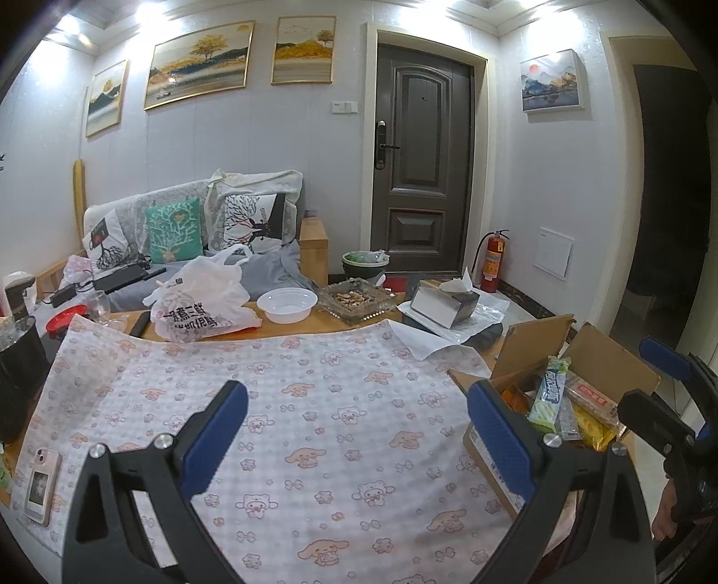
Input: Of pixel <471, 480> and pixel <199, 507>, which lies nearer to the camera? Format: JSON
Output: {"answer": "pixel <199, 507>"}
Input: Pixel <562, 168> to the point at <288, 330>, how far? In meters, please. Format: JSON
Output: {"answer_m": 1.826}
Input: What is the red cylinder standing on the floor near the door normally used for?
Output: Putting out fires
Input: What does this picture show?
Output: A living room seen from a robot's camera, with a cloth-covered table in front, a sofa behind it and a dark door in the far wall.
Input: Please identify which of the point at <288, 330> and pixel <138, 211> is nearest the camera. Format: JSON
Output: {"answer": "point at <288, 330>"}
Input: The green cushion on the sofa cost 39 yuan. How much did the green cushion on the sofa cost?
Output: 39 yuan
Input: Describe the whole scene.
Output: Dark gripper arms with blue pads reach over a table spread with a cloth printed with cartoon animals, with a plastic bag, a white bowl, a tissue box and an open cardboard box of packaged items around it. Behind the table are a sofa with patterned cushions, a dark door and a red fire extinguisher. Framed landscape pictures hang on the pale walls.
Input: Give me the range from the camera to pixel <454, 385>. In meters, please. Format: JSON
Output: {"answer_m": 0.431}
